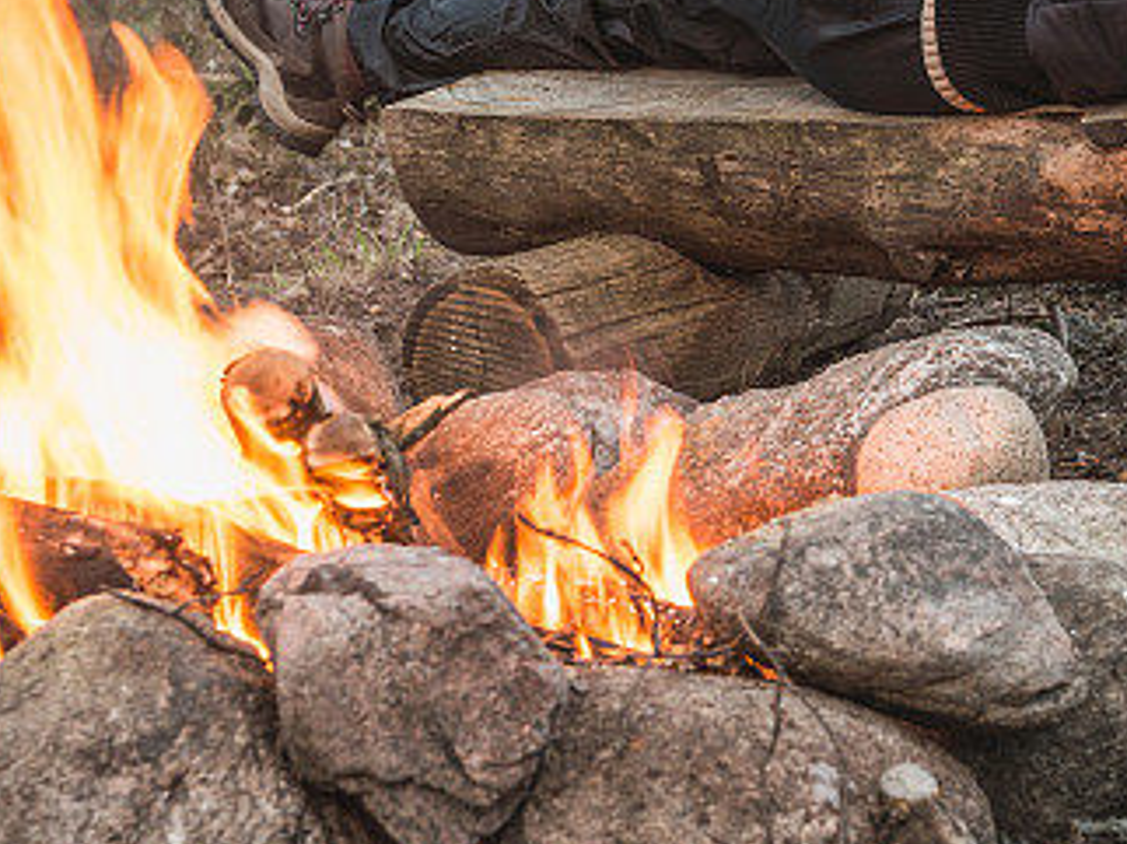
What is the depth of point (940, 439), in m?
3.494
